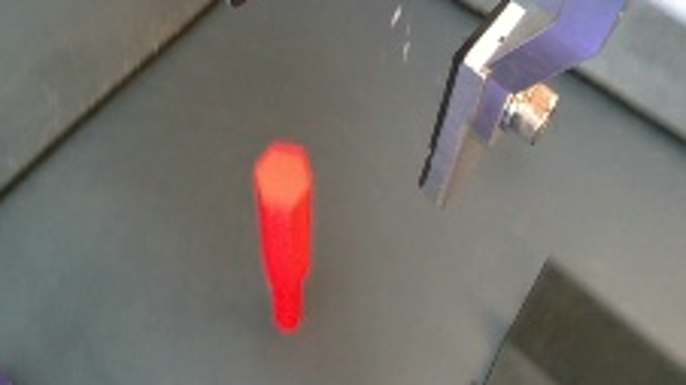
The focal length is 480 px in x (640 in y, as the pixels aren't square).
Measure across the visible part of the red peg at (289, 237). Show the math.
Real size ≈ 2.1 cm
Opposite edges: (262, 237), (311, 237)
Apparent size = 311 − 262 = 49 px
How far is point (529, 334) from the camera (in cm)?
24.3
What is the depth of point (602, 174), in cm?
30.8
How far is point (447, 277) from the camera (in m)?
0.27
